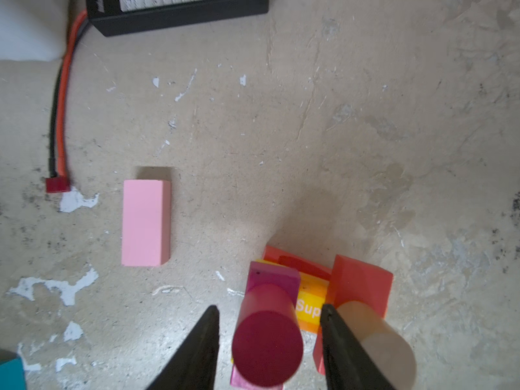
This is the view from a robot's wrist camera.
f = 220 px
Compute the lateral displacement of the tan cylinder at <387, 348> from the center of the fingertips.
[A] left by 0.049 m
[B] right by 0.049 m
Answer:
B
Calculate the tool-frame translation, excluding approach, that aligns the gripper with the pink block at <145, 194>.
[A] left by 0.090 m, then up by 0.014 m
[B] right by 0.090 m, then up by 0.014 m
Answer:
A
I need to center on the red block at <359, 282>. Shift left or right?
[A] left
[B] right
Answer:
B
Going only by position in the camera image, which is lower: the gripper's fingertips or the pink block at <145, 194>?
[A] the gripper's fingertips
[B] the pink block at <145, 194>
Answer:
A
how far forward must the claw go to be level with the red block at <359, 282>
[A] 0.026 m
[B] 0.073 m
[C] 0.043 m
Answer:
A
